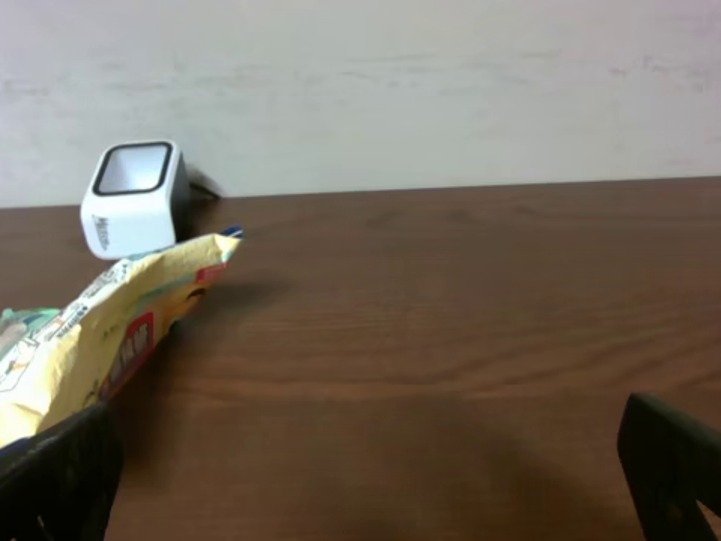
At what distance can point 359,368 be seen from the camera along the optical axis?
0.345 metres

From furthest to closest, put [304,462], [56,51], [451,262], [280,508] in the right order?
[56,51] → [451,262] → [304,462] → [280,508]

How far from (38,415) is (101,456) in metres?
0.164

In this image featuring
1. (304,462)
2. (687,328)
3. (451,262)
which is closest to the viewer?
(304,462)

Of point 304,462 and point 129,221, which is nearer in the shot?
point 304,462

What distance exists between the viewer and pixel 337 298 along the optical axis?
0.421m

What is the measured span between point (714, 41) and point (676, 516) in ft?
2.072

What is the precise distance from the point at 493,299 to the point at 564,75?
30.6 centimetres

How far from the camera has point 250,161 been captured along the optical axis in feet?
1.971

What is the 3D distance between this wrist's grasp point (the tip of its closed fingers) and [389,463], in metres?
0.198

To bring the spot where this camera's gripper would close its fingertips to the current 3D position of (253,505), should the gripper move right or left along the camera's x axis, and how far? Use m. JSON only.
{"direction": "left", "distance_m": 0.057}

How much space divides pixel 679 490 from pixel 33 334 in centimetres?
28.1

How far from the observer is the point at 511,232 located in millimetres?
505

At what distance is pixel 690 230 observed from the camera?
48.7 centimetres

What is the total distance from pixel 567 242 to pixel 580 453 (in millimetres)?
256

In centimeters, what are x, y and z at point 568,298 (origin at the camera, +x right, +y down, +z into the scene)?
(17.2, 2.3, 40.2)

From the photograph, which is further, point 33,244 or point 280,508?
point 33,244

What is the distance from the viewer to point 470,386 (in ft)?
1.066

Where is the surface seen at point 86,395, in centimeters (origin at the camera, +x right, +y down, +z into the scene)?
(-14.5, 6.6, 25.7)

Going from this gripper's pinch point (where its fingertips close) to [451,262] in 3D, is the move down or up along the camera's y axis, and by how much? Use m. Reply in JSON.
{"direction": "up", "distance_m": 0.042}

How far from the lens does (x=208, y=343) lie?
0.378 metres

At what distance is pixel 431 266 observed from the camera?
0.456 m

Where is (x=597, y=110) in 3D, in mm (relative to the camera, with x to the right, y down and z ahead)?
(278, -188, 566)

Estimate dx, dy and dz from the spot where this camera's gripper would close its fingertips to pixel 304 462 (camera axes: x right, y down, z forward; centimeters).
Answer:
(-3.2, 7.6, 18.6)

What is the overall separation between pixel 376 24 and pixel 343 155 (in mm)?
150

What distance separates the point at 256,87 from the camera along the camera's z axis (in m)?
0.556

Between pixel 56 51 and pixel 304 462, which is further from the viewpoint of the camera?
pixel 56 51
